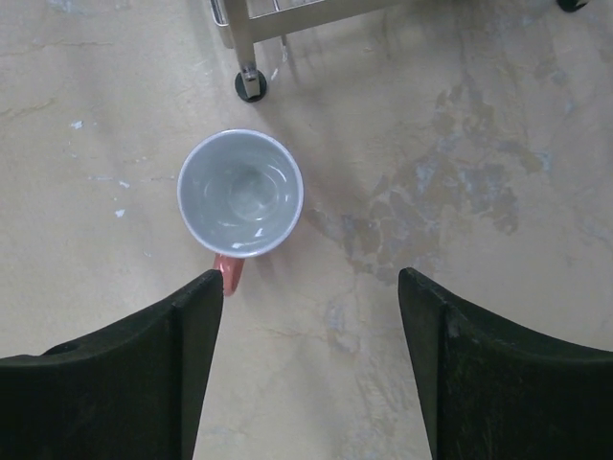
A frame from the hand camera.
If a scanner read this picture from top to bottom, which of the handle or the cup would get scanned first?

the cup

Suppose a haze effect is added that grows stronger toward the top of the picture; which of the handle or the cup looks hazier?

the cup

